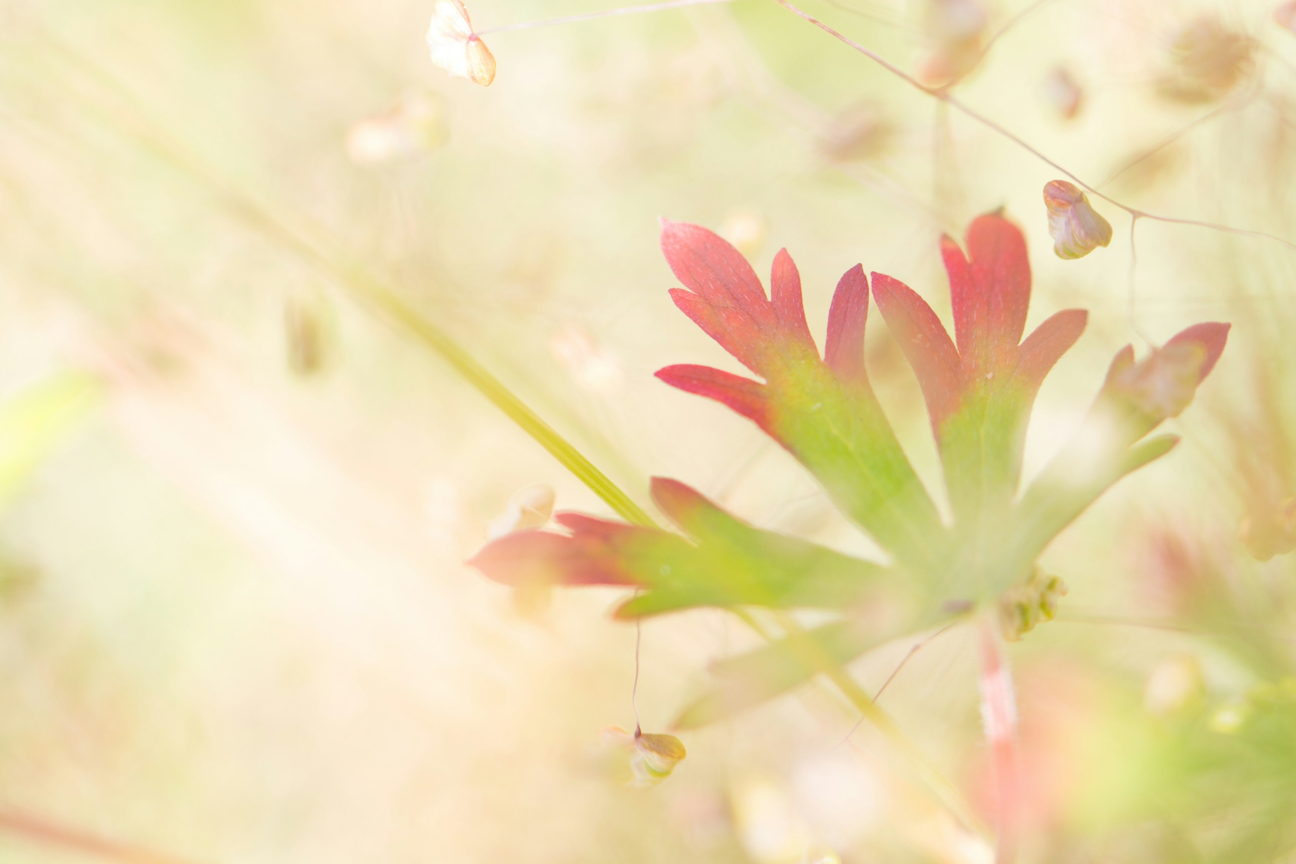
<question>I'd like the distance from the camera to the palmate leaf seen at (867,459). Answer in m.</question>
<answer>0.048 meters</answer>
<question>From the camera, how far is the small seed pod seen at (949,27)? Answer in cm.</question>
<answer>5.8 centimeters</answer>
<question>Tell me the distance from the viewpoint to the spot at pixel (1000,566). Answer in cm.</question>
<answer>4.8 centimeters</answer>
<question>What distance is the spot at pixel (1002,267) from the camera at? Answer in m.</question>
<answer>0.045 meters</answer>
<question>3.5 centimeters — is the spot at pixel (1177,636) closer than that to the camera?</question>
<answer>no</answer>
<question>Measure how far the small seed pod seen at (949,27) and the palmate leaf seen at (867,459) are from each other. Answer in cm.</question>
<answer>2.4 centimeters</answer>
